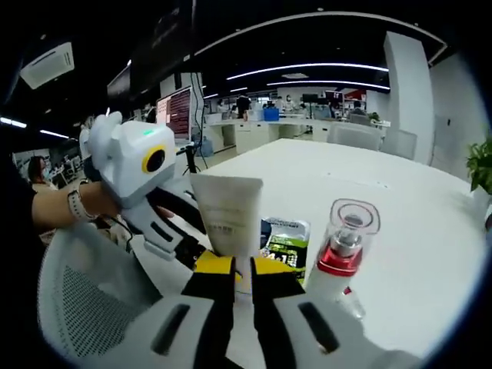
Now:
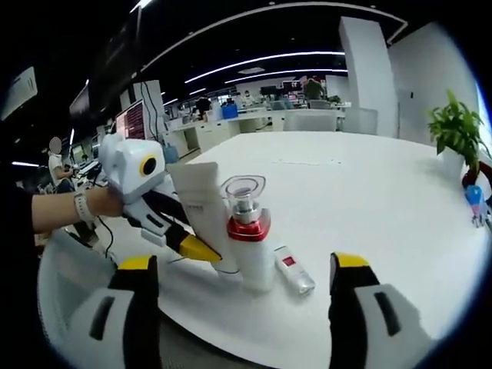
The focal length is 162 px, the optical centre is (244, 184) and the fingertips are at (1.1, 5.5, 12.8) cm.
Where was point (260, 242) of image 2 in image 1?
[349, 277]
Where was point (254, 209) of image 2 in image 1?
[357, 244]
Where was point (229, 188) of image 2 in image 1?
[341, 212]
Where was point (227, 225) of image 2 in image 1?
[319, 254]
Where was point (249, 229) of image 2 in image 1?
[344, 264]
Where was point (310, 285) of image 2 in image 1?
[361, 316]
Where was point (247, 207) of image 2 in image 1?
[352, 240]
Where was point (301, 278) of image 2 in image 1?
[356, 308]
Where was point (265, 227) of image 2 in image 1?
[357, 262]
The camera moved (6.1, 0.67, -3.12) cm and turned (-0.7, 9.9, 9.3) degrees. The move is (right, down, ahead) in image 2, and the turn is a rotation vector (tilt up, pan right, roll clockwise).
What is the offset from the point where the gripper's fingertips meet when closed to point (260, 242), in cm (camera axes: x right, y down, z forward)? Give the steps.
In image 1: (349, 277)
Lens distortion: too large to triangulate
Depth: about 13.8 cm
Right of the camera: about 1.5 cm
Down from the camera: about 5.2 cm
From the fingertips = (right, down, depth) - fingertips = (1.5, 5.2, 13.8) - (1.1, 5.5, 12.8) = (0.4, -0.3, 1.0) cm
Between the fingers? maybe
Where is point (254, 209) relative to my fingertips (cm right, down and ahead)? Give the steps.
In image 1: (357, 244)
Lens distortion: too large to triangulate
Depth: about 13.6 cm
Right of the camera = (x - centre x) * depth / focal length = (254 - 244) * 13.6 / 162 = 0.8 cm
Down from the camera = (y - centre y) * depth / focal length = (209 - 184) * 13.6 / 162 = 2.1 cm
From the fingertips = (right, down, depth) - fingertips = (0.8, 2.1, 13.6) - (1.1, 5.5, 12.8) = (-0.3, -3.4, 0.8) cm
Between the fingers? no
